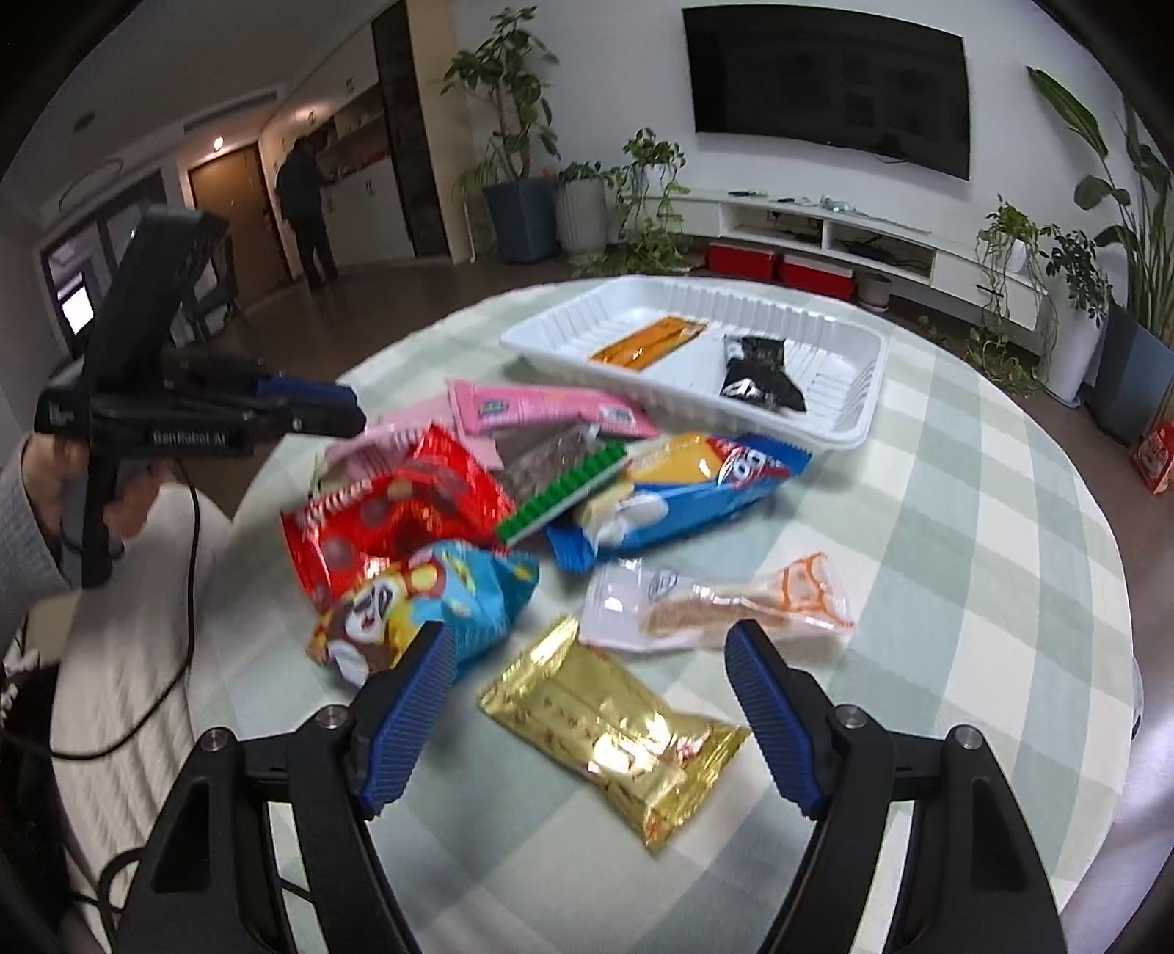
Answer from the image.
Swinging the camera to the left, is the red bag at (344, 538) lost from view later or earlier than the middle of the current shot?
later
Would the red bag at (344, 538) mostly fit inside a crop of the image's right half?
no
